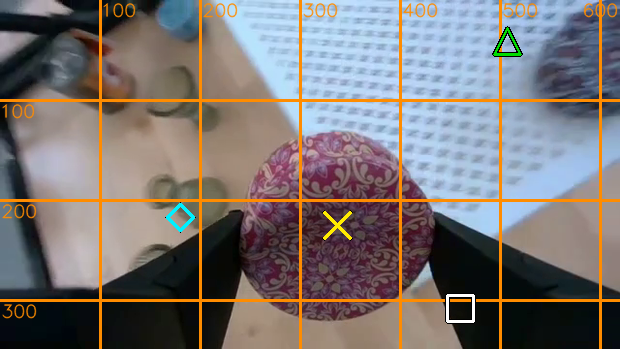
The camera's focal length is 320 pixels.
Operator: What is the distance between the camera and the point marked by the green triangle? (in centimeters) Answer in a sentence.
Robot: I'd estimate 22.4 centimetres.
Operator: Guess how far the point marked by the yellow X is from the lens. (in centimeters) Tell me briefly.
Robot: About 8.8 centimetres.
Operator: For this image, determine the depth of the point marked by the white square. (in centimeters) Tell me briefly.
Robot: 8.4 centimetres from the camera.
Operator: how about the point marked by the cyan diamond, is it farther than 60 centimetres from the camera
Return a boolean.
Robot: false
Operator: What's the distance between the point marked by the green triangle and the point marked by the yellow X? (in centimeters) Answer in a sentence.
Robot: The distance is about 22.1 centimetres.
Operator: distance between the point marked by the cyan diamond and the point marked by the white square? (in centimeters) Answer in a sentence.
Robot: I get 40.3 centimetres.
